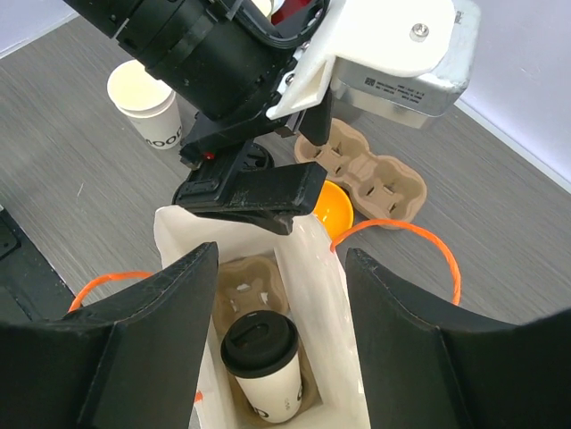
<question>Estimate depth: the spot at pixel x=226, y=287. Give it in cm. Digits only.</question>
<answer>51.0</answer>
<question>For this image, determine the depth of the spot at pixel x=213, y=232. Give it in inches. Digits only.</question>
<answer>12.3</answer>
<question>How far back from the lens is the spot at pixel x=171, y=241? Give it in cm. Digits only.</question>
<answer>28.0</answer>
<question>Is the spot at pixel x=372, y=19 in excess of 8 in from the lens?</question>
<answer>No.</answer>
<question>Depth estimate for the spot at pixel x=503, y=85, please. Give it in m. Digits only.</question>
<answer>0.615</answer>
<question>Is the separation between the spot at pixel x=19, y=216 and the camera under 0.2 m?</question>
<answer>No.</answer>
